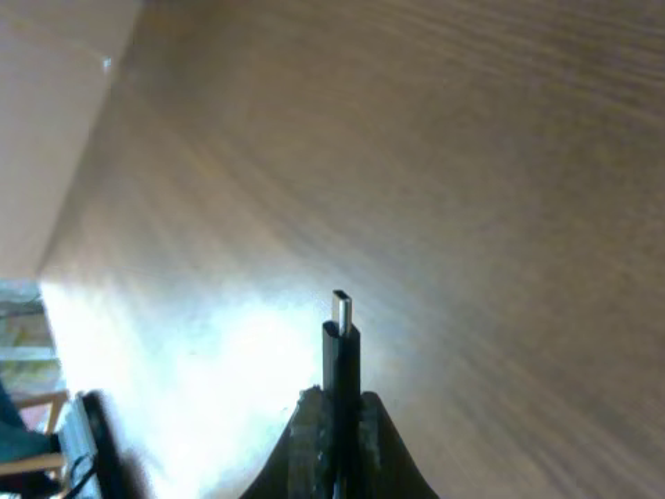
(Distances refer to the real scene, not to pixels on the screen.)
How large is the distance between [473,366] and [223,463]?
237mm

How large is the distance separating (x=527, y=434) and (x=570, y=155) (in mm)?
142

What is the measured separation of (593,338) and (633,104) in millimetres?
115

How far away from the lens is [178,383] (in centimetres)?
44.0

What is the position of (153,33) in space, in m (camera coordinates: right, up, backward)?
(-0.268, 0.323, -0.680)

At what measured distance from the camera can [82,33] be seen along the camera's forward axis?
671 mm

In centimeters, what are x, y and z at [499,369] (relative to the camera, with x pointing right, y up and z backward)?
(8.7, -6.2, -23.1)

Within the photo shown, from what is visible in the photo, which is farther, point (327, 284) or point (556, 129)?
point (327, 284)

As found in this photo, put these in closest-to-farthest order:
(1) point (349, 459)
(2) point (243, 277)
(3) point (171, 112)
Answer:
(1) point (349, 459)
(2) point (243, 277)
(3) point (171, 112)

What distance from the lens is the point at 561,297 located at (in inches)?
8.52

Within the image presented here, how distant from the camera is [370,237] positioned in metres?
0.308

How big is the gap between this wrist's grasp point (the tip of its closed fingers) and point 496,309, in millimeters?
166

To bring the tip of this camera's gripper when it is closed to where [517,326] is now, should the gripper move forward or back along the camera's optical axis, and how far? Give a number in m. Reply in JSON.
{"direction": "forward", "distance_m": 0.134}

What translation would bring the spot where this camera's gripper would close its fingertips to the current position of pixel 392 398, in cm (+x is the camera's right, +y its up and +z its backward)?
(3.3, -5.6, -17.7)

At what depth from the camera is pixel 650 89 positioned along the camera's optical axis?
206mm

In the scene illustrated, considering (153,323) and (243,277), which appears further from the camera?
(153,323)

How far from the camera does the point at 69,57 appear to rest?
0.679 meters

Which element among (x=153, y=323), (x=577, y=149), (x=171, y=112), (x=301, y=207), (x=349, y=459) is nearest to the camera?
(x=349, y=459)

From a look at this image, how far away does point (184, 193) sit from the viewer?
1.664ft

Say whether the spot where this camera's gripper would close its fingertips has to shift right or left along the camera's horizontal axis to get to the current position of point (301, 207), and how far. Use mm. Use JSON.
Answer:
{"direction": "left", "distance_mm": 28}

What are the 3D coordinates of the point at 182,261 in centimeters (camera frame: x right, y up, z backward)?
(-15.8, -1.2, -48.0)

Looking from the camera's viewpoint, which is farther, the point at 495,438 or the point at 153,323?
the point at 153,323

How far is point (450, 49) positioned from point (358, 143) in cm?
9.0

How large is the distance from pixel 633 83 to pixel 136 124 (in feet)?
2.031

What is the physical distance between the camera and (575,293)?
0.212m

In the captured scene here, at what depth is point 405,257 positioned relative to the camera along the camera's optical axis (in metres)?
0.286

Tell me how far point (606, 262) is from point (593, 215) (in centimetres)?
2.4
